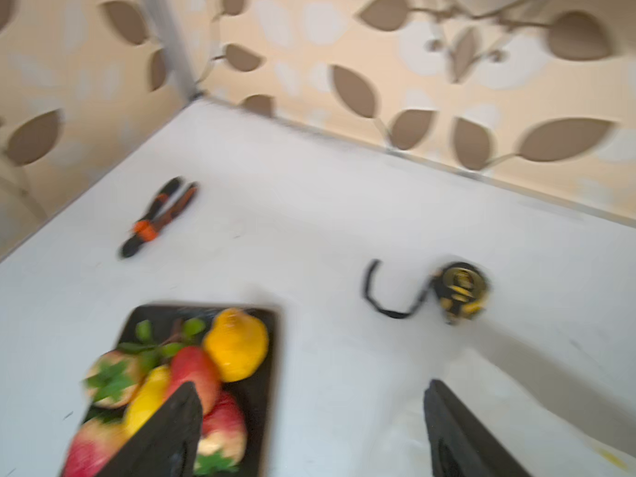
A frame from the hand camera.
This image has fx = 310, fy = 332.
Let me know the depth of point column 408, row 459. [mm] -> roughly 332 millimetres
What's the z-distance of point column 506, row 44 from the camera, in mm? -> roughly 414 millimetres
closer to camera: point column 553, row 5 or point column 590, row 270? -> point column 553, row 5
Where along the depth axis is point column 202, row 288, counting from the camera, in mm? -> roughly 447 millimetres
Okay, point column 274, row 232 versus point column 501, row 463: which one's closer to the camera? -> point column 501, row 463
